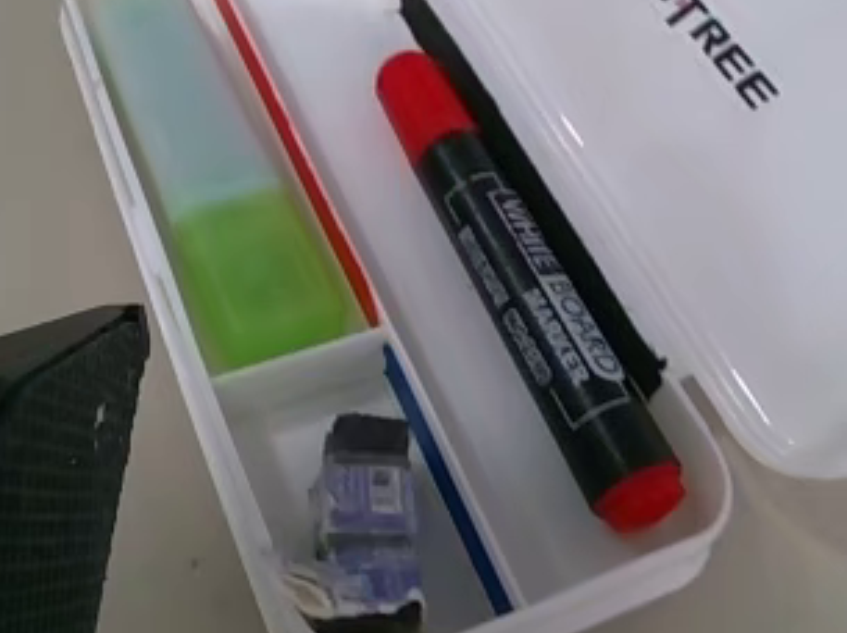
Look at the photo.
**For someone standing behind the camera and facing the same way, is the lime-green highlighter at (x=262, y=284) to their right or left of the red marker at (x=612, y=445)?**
left

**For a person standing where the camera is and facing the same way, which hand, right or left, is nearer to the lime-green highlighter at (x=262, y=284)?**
left

